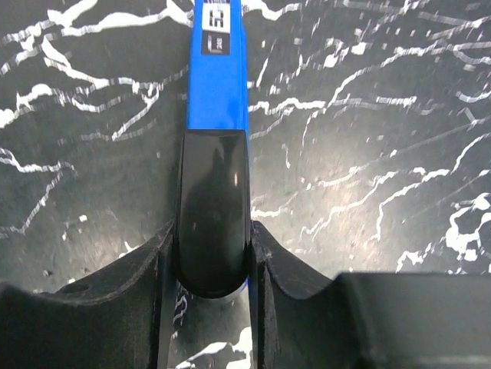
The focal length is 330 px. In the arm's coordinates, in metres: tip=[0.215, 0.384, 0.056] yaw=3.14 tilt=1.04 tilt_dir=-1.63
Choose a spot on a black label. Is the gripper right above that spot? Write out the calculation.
Black label: pixel (215, 46)
Going straight down, the gripper lands at: (213, 227)
Offset right in the image ≈ 0.000 m
Offset up in the image ≈ 0.082 m
Image right, in the arm's axes = (cos(yaw), sin(yaw)) = (cos(3.14), sin(3.14)) = (-1.000, 0.002)
Image up, in the arm's axes = (-sin(yaw), cos(yaw)) = (-0.002, -1.000)
Move = offset right × image right + offset up × image up = 0.000 × (-1.000, 0.002) + 0.082 × (-0.002, -1.000) = (0.000, -0.082) m
New position = tip + move = (0.215, 0.384) + (0.000, -0.082) = (0.215, 0.302) m
Length of the move = √(0.000² + (-0.082)²) = 0.082 m
Lined up (within 0.02 m)? 0.082 ≥ 0.02, so no
